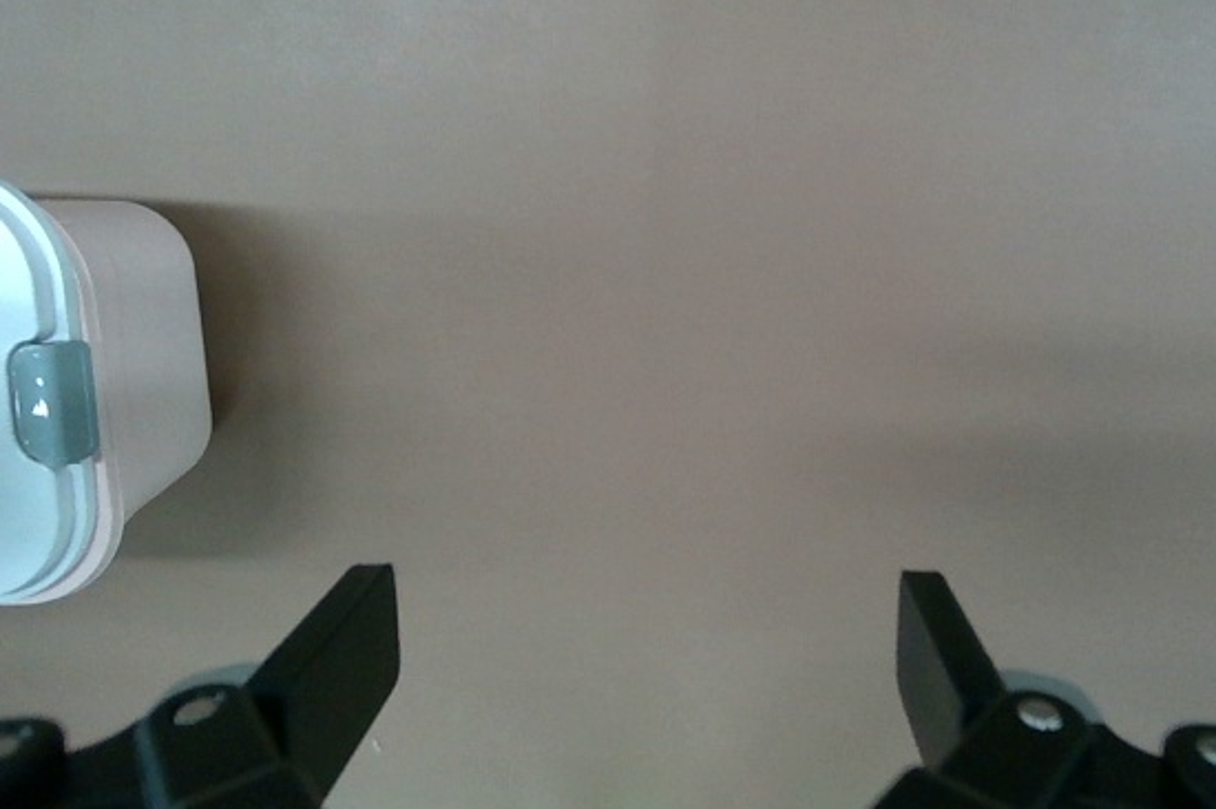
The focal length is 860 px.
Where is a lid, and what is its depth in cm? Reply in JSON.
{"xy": [47, 410], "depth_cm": 43.3}
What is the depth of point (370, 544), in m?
0.620
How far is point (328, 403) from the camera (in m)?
0.603
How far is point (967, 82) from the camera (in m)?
0.552
